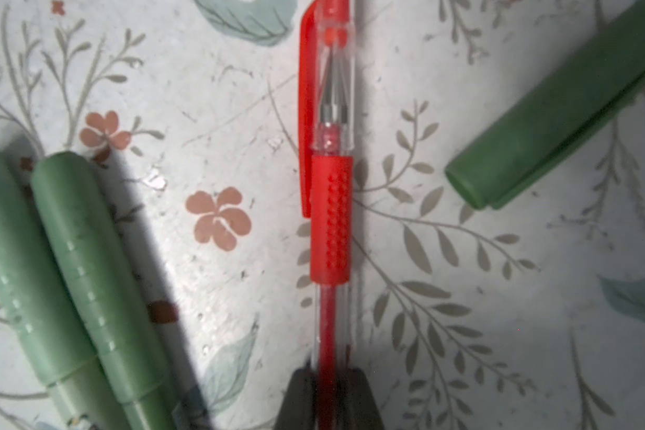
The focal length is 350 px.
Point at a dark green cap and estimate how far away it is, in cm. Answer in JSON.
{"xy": [577, 99], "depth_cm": 7.9}
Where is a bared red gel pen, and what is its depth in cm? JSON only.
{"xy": [326, 25], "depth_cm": 8.4}
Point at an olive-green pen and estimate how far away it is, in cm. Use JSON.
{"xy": [85, 243], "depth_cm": 8.2}
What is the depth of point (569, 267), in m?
0.093
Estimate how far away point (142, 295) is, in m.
0.095
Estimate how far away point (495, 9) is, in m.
0.088
